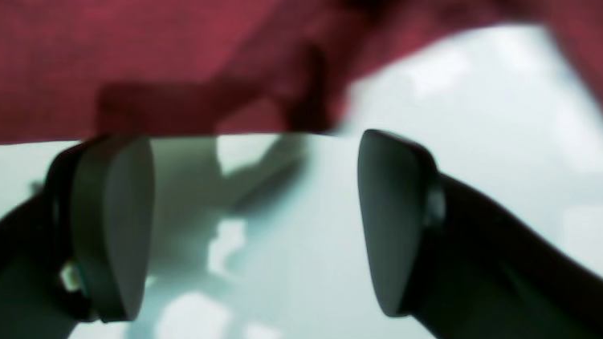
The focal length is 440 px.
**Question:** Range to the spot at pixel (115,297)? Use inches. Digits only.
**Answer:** 3.1

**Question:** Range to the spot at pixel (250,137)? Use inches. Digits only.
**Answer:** 5.2

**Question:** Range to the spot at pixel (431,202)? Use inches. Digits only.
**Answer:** 3.1

